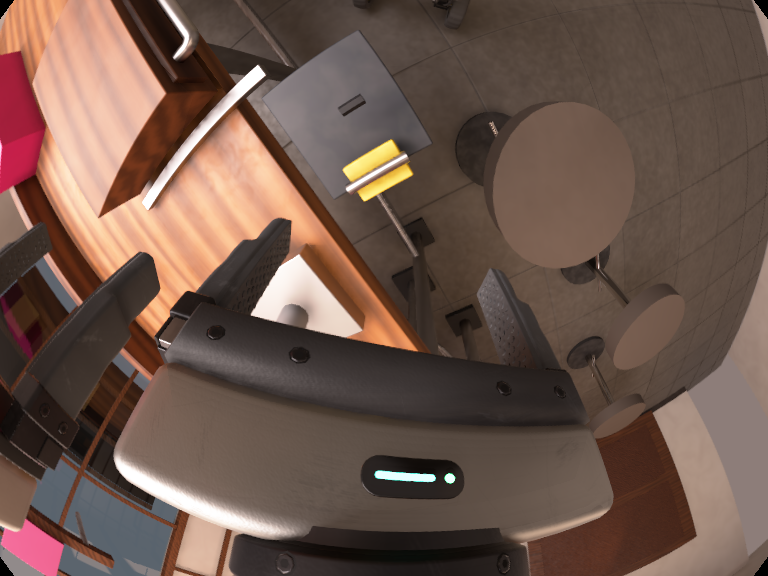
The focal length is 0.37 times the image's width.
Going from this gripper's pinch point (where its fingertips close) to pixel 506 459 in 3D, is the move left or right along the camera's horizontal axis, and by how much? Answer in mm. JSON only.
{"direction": "right", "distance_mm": 22}

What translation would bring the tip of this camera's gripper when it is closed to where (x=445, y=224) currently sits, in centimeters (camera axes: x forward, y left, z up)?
(118.7, -29.8, 29.5)

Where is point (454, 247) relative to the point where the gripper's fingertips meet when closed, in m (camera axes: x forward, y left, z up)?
(1.256, -0.358, 0.192)

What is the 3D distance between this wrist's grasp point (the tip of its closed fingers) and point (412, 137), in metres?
0.164

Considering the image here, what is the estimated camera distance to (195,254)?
39.2 cm

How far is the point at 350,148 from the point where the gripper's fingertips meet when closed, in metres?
0.165

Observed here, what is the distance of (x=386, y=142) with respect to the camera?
0.237 m

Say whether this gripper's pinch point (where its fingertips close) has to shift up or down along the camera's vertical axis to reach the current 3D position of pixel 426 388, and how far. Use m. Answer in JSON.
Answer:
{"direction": "down", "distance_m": 0.038}

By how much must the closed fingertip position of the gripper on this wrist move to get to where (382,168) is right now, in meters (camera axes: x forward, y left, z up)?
(0.088, 0.005, 0.092)

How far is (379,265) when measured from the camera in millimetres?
1493

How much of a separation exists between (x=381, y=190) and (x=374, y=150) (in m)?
0.040

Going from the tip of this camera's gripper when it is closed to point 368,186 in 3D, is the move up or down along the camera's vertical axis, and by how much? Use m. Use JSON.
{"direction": "up", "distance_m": 0.082}

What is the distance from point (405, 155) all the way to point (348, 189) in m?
0.062

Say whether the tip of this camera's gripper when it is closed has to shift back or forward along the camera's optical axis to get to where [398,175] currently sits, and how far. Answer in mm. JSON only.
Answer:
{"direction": "forward", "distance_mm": 101}

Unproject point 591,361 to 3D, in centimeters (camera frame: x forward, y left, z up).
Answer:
(172.7, -160.8, -56.9)

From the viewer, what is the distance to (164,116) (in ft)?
0.641

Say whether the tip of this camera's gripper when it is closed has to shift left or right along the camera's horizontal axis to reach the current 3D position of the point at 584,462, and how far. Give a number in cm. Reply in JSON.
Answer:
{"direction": "right", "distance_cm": 4.5}

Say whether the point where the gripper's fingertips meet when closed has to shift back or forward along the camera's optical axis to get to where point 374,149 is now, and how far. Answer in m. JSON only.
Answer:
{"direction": "forward", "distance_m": 0.089}

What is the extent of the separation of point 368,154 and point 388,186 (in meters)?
0.037

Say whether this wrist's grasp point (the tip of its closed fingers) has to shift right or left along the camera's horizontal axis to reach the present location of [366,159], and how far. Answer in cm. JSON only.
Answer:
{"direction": "left", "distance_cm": 2.0}
